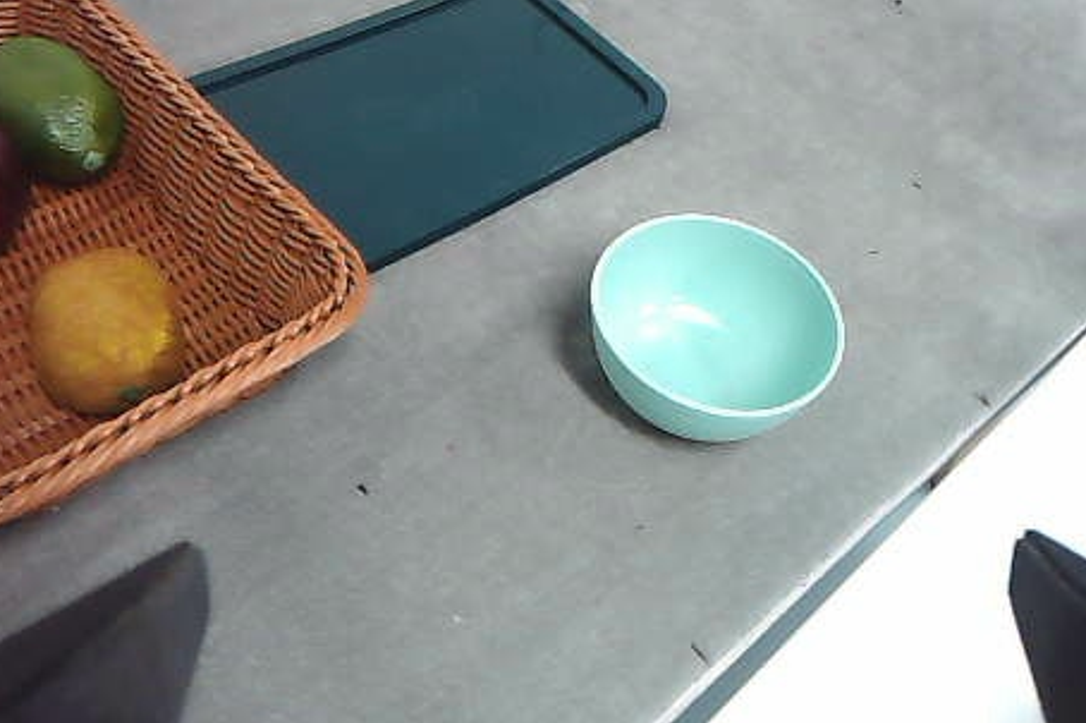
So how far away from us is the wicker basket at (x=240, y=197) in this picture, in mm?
490mm
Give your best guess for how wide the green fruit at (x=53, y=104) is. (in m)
0.050m
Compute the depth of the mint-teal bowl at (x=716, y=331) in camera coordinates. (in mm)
545mm
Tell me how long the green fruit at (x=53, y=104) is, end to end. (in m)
0.075m
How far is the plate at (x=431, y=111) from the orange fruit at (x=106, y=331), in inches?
9.8in
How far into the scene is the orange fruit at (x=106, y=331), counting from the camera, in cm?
42.7cm
